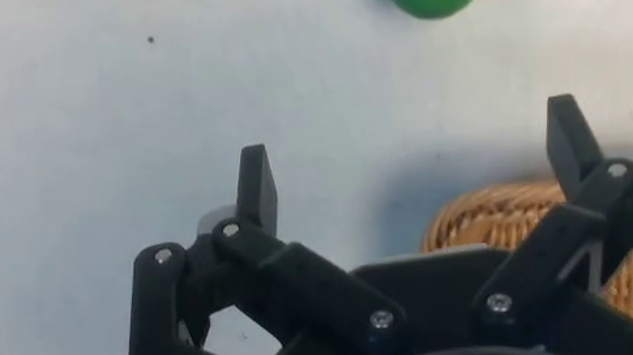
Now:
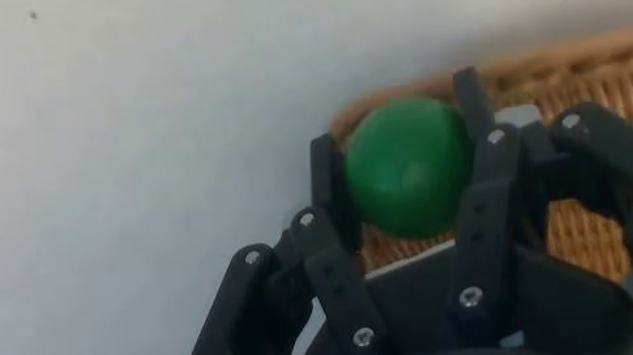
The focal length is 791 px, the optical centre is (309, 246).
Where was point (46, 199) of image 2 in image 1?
[91, 214]
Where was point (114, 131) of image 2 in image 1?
[191, 163]
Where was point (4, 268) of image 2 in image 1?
[14, 273]
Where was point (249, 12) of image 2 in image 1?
[368, 87]
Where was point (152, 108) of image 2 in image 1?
[239, 151]
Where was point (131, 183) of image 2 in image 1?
[189, 213]
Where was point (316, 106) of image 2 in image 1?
[398, 177]
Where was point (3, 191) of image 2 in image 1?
[45, 199]
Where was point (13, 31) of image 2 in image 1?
[123, 54]
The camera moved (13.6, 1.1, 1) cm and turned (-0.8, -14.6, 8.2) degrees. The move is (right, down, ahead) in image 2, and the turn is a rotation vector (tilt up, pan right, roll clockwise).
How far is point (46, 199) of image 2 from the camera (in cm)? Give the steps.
In image 1: (91, 214)
Lens distortion: small
Corrected for the turn = (91, 214) rotated by (0.8, 14.6, -8.2) degrees = (294, 220)
Parallax in x = 294 - 46 = 248 px
Pixels from centre = 294 - 309 = -15 px
Depth = (focal length × move right - pixels from centre × move ahead) / parallax = (791 × 13.6 - (-15) × 1) / 248 = (10757.6 - (-15)) / 248 = 10772.6 / 248 = 43.4 cm
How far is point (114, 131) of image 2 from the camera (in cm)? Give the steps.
In image 1: (191, 163)
Lens distortion: small
Corrected for the turn = (191, 163) rotated by (0.8, 14.6, -8.2) degrees = (382, 156)
Parallax in x = 382 - 114 = 268 px
Pixels from centre = 382 - 309 = 73 px
Depth = (focal length × move right - pixels from centre × move ahead) / parallax = (791 × 13.6 - 73 × 1) / 268 = (10757.6 - 73) / 268 = 10684.6 / 268 = 39.9 cm
